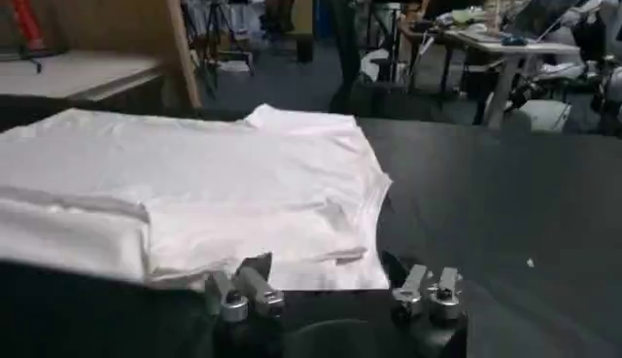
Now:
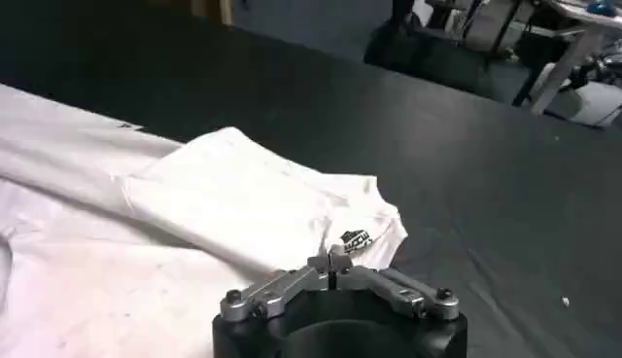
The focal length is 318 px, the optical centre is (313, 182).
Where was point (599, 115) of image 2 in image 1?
[548, 125]
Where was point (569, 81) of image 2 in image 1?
[510, 102]
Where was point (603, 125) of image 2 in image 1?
[555, 135]
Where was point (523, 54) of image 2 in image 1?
[467, 90]
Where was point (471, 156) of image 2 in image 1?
[430, 170]
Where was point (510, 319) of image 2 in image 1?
[490, 291]
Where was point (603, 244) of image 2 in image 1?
[556, 217]
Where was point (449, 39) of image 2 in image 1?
[399, 87]
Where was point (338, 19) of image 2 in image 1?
[298, 92]
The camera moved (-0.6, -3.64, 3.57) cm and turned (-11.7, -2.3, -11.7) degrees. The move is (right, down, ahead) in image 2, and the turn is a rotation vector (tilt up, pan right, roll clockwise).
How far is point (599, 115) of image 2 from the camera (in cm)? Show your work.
In image 1: (548, 125)
Lens distortion: small
Without the rotation = (548, 125) rotated by (11.7, 2.3, 11.7) degrees = (594, 108)
Parallax in y = 108 - 115 = -7 px, too small to triangulate
Estimated depth ≈ 227.6 cm
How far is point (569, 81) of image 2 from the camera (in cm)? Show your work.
In image 1: (510, 102)
Lens distortion: small
Without the rotation = (510, 102) rotated by (11.7, 2.3, 11.7) degrees = (562, 74)
Parallax in x = 562 - 569 = -7 px, too small to triangulate
Estimated depth ≈ 153.9 cm
